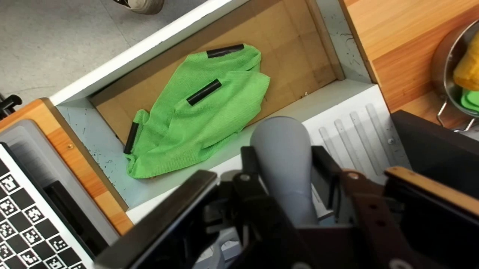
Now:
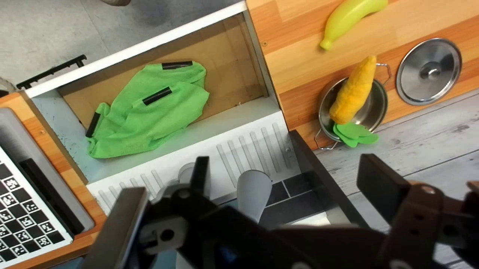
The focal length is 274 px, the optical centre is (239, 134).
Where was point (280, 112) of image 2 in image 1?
[375, 87]
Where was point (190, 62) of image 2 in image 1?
[241, 46]
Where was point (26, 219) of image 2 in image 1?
[54, 260]
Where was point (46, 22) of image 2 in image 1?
[85, 53]
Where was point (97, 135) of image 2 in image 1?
[136, 151]
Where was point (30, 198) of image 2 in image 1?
[58, 233]
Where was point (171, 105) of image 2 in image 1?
[223, 102]
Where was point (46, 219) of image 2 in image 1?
[78, 260]
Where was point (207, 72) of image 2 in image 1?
[262, 56]
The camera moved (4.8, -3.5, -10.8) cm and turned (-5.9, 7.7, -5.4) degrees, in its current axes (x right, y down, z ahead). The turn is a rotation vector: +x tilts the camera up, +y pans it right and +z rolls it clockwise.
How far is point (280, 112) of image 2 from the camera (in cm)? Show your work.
In image 1: (375, 87)
Lens distortion: small
Corrected for the turn = (375, 87) rotated by (5.9, -7.7, 5.4) degrees = (339, 72)
Shift in x = 339 - 280 = 59 px
Pixels from centre = 339 - 239 = 100 px
Depth = (focal length × move right - pixels from centre × move ahead) / shift = (274 × 4.8 - 100 × (-10.8)) / 59 = (1315.2 - (-1080)) / 59 = 2395.2 / 59 = 40.6 cm
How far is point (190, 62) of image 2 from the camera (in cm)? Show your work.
In image 1: (241, 46)
Lens distortion: small
Corrected for the turn = (241, 46) rotated by (5.9, -7.7, 5.4) degrees = (213, 12)
Shift in y = 12 - 62 = -50 px
Pixels from centre = 12 - 134 = -122 px
Depth = (focal length × move down - pixels from centre × move ahead) / shift = (274 × (-3.5) - (-122) × (-10.8)) / (-50) = (-959 - 1317.6) / (-50) = -2276.6 / (-50) = 45.5 cm
